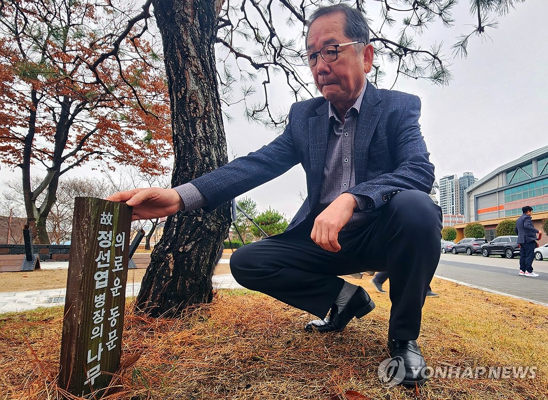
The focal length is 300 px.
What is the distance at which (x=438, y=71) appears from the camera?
2988mm

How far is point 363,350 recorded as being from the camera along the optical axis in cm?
129

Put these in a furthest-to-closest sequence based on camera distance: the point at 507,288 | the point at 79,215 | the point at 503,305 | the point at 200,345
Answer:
the point at 507,288 → the point at 503,305 → the point at 200,345 → the point at 79,215

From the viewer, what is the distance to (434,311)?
234cm

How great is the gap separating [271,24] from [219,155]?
2233 millimetres

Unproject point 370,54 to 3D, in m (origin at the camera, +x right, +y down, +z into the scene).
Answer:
(0.43, -0.65, 1.35)

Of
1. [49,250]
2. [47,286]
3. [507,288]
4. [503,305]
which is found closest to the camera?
[503,305]

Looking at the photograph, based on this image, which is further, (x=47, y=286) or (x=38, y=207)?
(x=38, y=207)

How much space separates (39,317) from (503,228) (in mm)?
25817

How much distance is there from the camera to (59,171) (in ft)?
32.5

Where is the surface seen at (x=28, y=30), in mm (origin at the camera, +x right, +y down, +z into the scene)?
(-2408, -1664, 2963)

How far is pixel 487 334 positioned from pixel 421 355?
92 cm

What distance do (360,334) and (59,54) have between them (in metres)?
5.75

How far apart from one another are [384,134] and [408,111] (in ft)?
0.46

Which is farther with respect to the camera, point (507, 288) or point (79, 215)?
point (507, 288)

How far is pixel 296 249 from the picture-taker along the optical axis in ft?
4.35

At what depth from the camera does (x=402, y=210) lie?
1.04 metres

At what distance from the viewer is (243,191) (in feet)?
4.43

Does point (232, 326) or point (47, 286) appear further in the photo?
point (47, 286)

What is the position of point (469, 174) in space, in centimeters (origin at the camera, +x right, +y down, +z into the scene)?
(3545, -468, 5484)

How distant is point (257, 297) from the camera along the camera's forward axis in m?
2.46

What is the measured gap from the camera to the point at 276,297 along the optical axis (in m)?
1.33

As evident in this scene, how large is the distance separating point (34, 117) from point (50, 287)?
24.3ft
